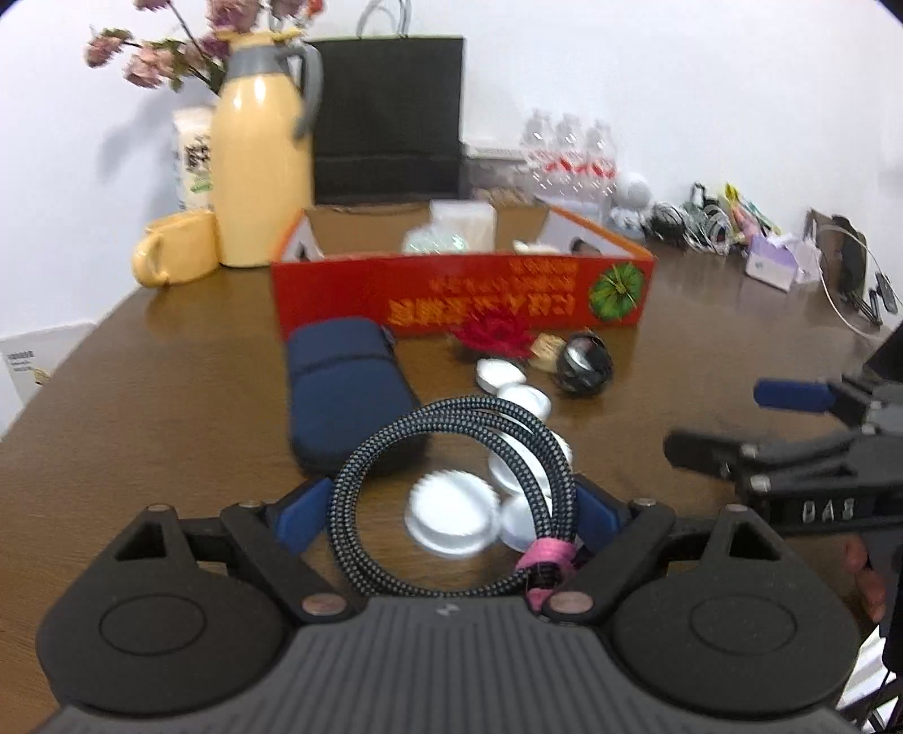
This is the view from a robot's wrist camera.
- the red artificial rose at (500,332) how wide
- Close to 2.0 in.
